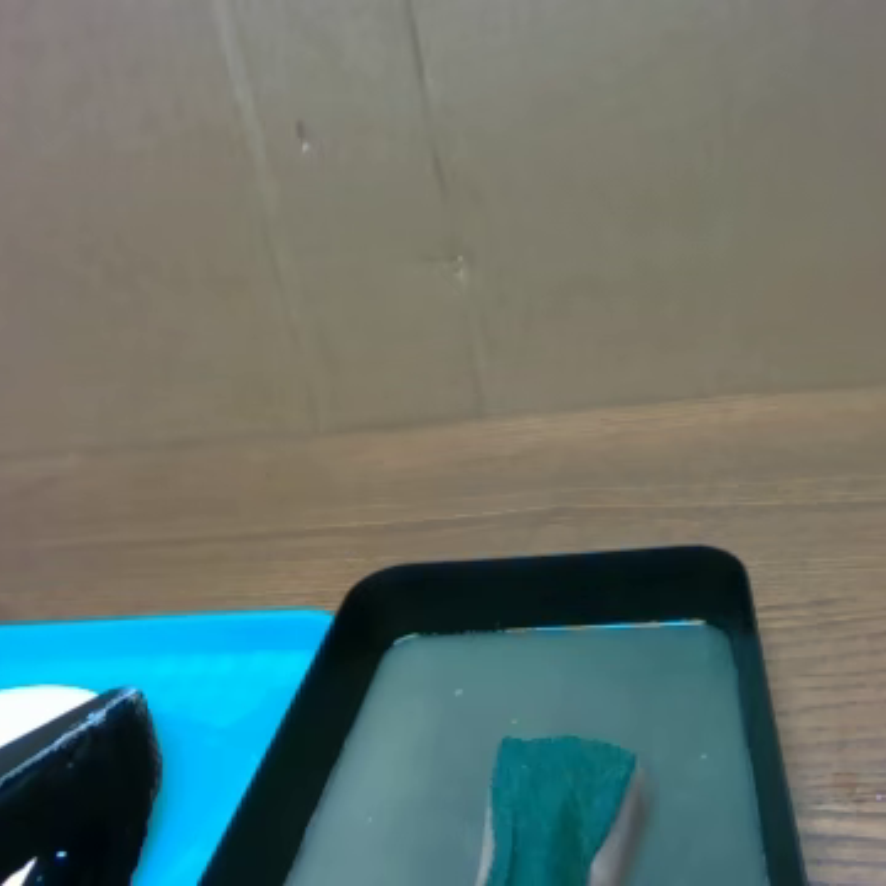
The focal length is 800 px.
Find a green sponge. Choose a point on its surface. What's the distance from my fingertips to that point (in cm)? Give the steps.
Where the fingertips would meet: at (532, 733), depth ≈ 9.5 cm
Green sponge: at (567, 778), depth ≈ 27.8 cm
Ahead = object depth − fingertip depth = 27.8 − 9.5 = 18.3 cm
Right of the fingertips ≈ 1.2 cm
Down from the fingertips ≈ 8.4 cm
Distance = √(ahead² + right² + down²) = √(18.3² + 1.2² + 8.4²) = 20.2 cm
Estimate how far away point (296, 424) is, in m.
0.683
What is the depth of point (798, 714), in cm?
32.8
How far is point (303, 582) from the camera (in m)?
0.478
